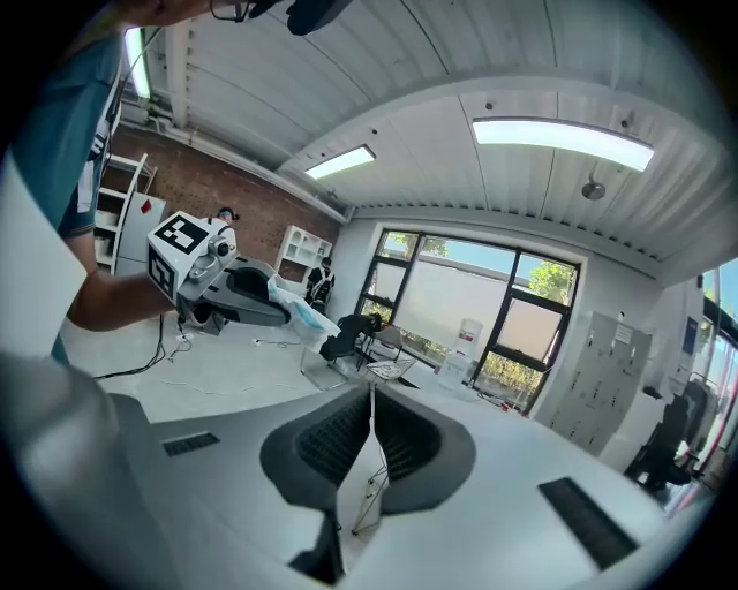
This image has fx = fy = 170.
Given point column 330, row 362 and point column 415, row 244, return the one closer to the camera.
Point column 330, row 362

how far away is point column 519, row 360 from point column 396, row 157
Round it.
About 3.3 m

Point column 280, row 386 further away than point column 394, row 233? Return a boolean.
False

